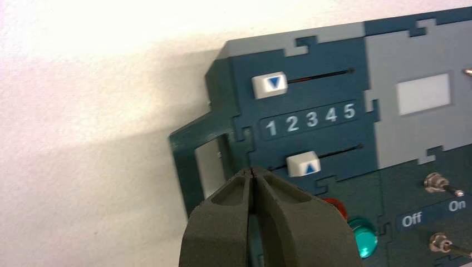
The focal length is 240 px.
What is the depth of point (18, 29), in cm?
20.0
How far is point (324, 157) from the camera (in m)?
0.173
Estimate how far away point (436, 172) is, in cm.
19.6
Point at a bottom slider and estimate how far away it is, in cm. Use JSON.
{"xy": [304, 164], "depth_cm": 15.5}
